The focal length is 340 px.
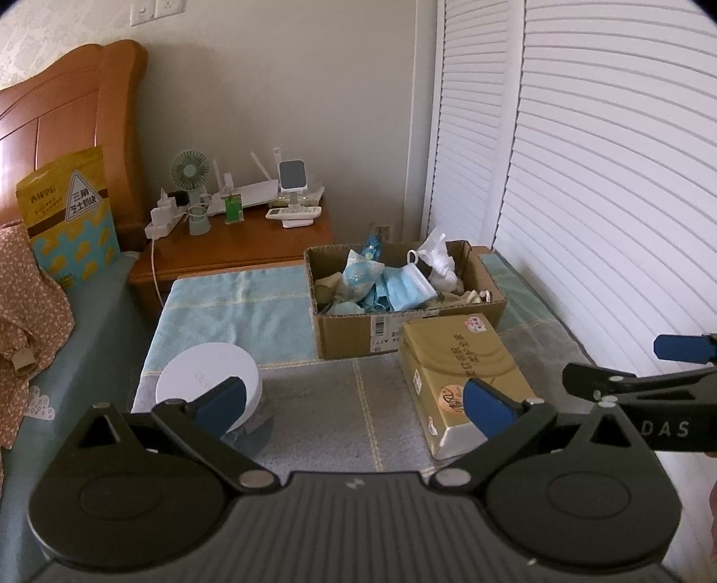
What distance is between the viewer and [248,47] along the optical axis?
0.697 m

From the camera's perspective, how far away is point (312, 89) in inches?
32.01

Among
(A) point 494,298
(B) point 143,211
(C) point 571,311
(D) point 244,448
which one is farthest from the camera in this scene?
(B) point 143,211

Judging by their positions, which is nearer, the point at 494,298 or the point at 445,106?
the point at 494,298

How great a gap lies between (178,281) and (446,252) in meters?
0.422

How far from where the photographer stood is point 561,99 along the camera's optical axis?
1.154ft

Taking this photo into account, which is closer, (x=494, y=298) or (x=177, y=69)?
(x=494, y=298)

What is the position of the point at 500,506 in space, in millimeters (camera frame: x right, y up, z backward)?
(27, -37, -49)

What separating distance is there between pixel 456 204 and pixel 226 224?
0.606m

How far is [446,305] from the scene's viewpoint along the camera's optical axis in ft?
1.339

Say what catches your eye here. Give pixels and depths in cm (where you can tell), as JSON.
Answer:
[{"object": "little green fan", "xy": [191, 175], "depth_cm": 69.4}, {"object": "yellow snack bag", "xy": [67, 215]}, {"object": "wooden nightstand", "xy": [242, 251], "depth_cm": 68.9}, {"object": "round white lidded container", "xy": [209, 381]}, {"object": "grey-and-teal mat", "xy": [323, 404], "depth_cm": 32.9}, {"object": "wooden headboard", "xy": [67, 108]}]

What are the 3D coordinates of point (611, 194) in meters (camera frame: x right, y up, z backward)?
(0.321, 0.135, -0.313)

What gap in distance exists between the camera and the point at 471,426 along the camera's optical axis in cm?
24.6

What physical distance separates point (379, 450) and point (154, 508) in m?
0.269

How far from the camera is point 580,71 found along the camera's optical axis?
0.967 feet

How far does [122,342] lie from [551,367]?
790 mm

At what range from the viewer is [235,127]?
0.832 metres

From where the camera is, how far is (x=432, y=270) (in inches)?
18.23
